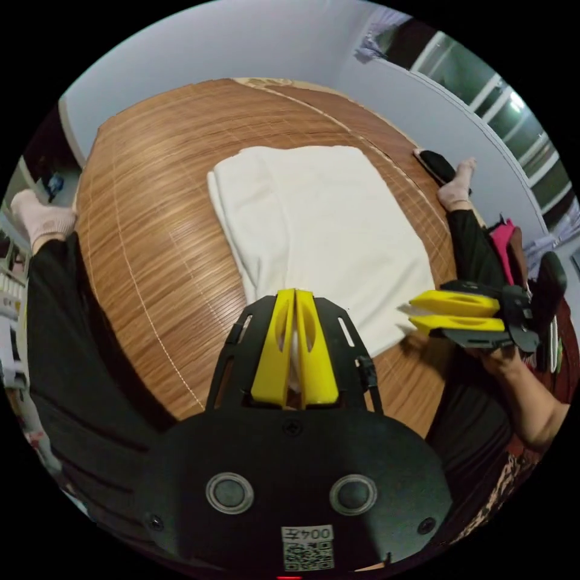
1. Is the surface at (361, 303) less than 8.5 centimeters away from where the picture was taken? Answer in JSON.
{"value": false}
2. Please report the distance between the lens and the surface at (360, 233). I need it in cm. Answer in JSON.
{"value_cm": 23.3}
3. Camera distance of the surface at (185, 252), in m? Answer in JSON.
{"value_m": 0.191}
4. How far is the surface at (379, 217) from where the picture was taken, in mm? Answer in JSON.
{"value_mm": 252}
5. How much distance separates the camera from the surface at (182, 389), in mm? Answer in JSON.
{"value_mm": 150}
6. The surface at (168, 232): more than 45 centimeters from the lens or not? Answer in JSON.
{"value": false}
